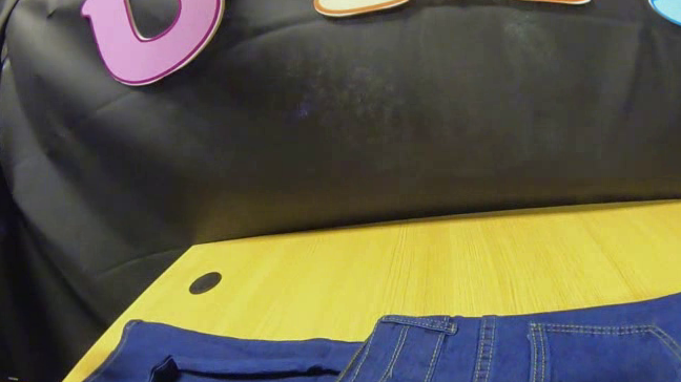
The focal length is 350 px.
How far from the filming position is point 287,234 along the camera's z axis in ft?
1.805

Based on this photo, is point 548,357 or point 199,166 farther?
point 199,166

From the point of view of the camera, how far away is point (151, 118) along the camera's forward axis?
1.609 feet

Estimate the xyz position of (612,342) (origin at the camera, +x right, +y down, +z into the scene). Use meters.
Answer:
(0.203, 0.115, 0.163)

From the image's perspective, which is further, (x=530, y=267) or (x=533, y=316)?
(x=530, y=267)

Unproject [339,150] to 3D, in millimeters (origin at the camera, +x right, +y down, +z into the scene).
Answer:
(-1, -64, 464)

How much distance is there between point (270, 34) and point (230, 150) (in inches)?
8.10

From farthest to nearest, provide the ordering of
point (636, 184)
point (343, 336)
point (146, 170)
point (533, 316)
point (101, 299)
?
point (101, 299) → point (146, 170) → point (636, 184) → point (343, 336) → point (533, 316)

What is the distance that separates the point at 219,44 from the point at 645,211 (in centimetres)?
67.7

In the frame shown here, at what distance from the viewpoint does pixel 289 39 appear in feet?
1.313

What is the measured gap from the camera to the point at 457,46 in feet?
1.195

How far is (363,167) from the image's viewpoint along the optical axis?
1.540 feet

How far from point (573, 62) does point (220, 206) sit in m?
0.586

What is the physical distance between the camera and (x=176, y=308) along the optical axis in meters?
0.421

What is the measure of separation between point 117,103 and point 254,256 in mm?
411

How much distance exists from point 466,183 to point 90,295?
3.375 feet

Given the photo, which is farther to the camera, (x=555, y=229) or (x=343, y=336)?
(x=555, y=229)

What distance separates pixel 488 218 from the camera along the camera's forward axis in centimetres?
44.2

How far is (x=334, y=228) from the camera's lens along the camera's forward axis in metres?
0.529

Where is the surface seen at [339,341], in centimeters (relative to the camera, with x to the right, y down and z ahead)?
(-0.2, 15.7, 28.1)

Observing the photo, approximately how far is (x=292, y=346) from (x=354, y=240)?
21.8 cm

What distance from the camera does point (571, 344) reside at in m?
0.179

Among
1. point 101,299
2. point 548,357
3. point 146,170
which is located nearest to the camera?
point 548,357
